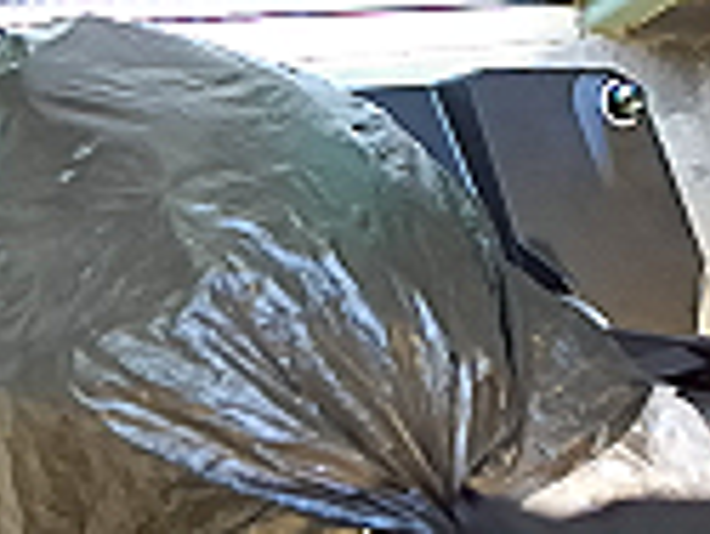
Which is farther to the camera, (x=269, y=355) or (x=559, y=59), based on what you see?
(x=559, y=59)

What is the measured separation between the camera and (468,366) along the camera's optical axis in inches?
5.41

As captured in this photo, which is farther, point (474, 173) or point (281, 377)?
point (474, 173)

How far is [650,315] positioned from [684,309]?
49 mm

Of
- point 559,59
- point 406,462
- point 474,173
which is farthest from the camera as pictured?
point 559,59

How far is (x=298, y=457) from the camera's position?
4.89 inches

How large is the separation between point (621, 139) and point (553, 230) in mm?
146

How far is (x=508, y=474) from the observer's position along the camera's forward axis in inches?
5.40

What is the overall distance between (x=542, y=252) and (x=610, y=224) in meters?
0.10

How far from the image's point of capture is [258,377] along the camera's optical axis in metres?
0.13

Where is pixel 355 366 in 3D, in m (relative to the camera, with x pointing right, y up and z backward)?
(0.000, -0.025, -0.131)

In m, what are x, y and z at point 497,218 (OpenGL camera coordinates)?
(0.145, 0.050, -0.538)

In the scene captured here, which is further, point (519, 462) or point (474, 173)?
point (474, 173)

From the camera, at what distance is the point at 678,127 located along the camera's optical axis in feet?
3.46

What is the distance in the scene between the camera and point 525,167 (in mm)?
553

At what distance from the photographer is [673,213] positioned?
603mm

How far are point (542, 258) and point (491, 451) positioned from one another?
0.44 m

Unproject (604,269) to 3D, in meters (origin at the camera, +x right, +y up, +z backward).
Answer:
(0.264, -0.003, -0.560)

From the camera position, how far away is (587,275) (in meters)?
0.55

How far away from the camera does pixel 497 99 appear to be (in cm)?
55.6

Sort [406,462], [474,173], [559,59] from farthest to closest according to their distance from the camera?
[559,59] → [474,173] → [406,462]

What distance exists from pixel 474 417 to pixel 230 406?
0.06m
